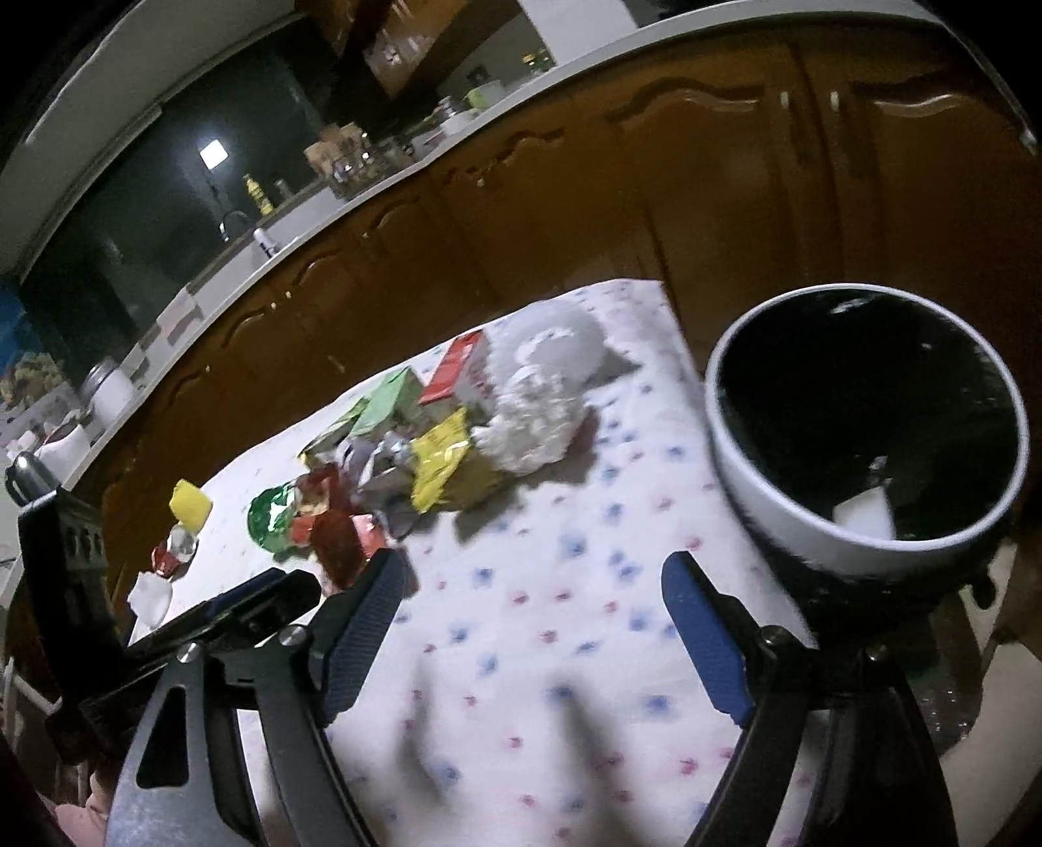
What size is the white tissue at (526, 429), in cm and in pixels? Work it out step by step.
Physical size ≈ 6.5 cm
Endpoints: (500, 468), (563, 377)
Size in the image = sqrt((563 - 500)^2 + (468 - 377)^2) = 111 px
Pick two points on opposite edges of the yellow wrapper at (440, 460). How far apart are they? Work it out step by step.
Physical size ≈ 5.2 cm
Endpoints: (425, 433), (466, 507)
Size in the image = sqrt((466 - 425)^2 + (507 - 433)^2) = 85 px
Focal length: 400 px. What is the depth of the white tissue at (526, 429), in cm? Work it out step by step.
Depth = focal length * physical size / size in the image = 400 * 6.5 / 111 = 23.4 cm
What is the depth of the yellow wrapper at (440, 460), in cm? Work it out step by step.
Depth = focal length * physical size / size in the image = 400 * 5.2 / 85 = 24.5 cm
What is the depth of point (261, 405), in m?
1.274
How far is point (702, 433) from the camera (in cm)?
22.1
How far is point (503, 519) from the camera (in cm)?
23.0
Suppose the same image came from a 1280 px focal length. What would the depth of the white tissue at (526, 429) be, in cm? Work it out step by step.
Depth = focal length * physical size / size in the image = 1280 * 6.5 / 111 = 75.0 cm
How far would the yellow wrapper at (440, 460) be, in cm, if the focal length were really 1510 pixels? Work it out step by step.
Depth = focal length * physical size / size in the image = 1510 * 5.2 / 85 = 92.4 cm
